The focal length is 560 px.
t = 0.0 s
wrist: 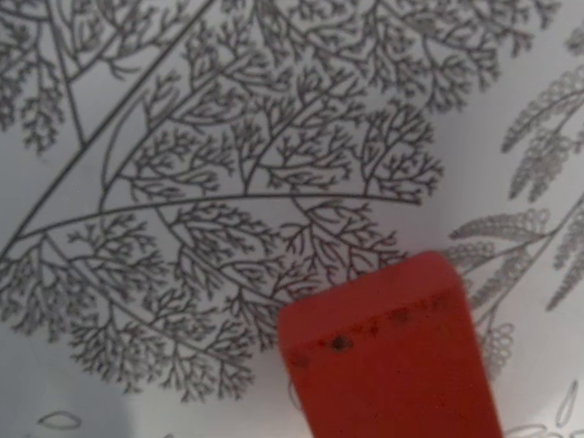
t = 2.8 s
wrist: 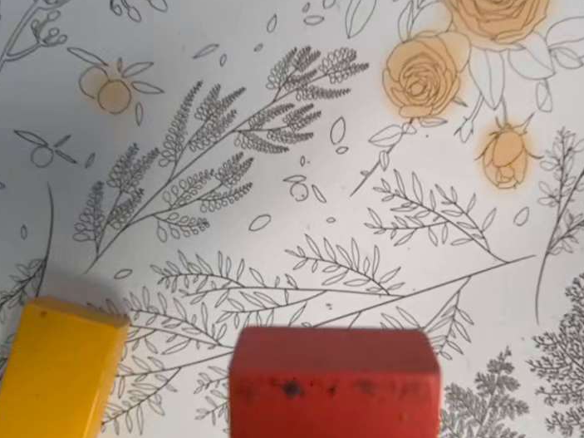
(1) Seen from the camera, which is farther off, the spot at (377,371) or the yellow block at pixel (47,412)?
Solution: That's the yellow block at pixel (47,412).
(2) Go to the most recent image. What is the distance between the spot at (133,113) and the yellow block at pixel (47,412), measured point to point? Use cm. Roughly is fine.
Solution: About 9 cm apart.
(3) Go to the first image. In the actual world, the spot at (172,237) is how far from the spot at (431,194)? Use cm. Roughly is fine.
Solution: Looks like 4 cm.
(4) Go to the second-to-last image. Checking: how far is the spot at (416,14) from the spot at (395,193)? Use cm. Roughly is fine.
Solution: Best guess: 3 cm.
